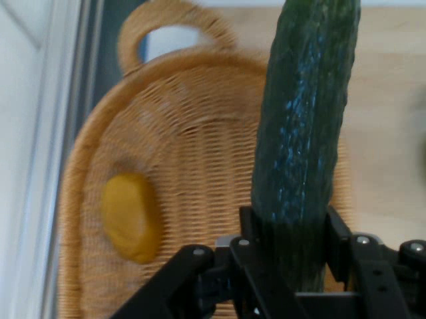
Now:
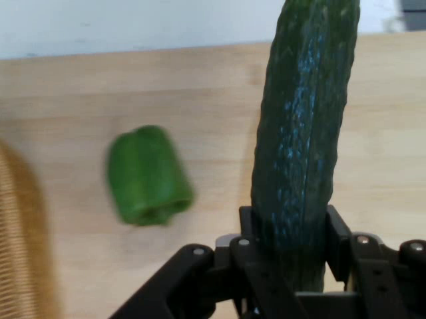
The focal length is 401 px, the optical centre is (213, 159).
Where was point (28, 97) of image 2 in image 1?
hidden
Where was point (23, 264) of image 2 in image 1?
hidden
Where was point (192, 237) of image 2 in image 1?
out of view
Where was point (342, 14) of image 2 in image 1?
moved
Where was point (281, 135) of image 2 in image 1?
moved
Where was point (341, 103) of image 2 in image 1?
on the gripper
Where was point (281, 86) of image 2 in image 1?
moved
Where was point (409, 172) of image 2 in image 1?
out of view
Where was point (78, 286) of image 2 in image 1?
hidden
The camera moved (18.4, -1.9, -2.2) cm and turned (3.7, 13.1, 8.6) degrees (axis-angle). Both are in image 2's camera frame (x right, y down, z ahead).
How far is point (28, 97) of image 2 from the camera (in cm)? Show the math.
Same point in image 1: hidden, so can't triangulate
Depth by eye ≈ 43.5 cm
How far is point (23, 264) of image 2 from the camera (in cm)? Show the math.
Same point in image 1: hidden, so can't triangulate
Depth by eye ≈ 37.9 cm
